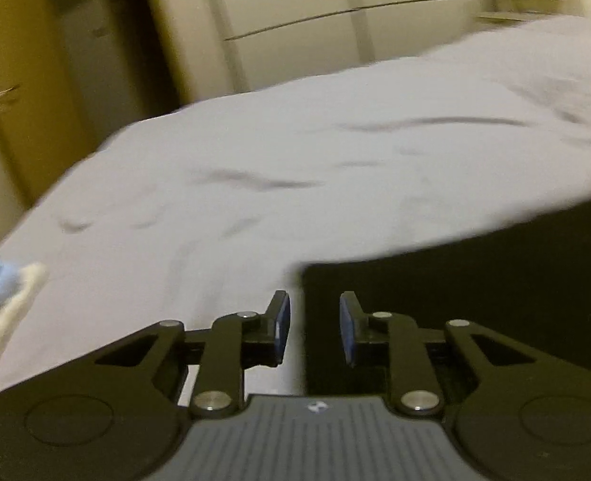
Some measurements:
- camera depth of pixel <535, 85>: 0.54 m
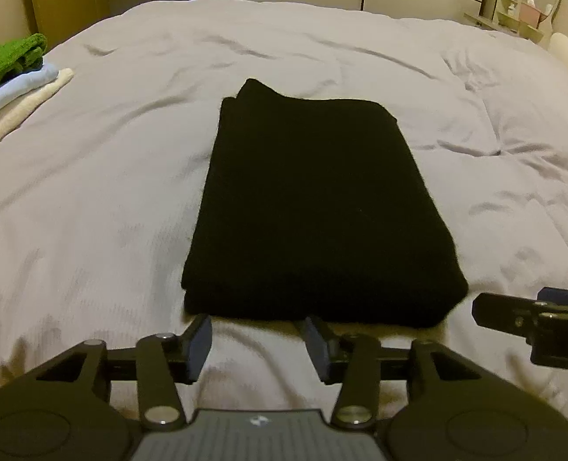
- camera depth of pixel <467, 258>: 0.27 m
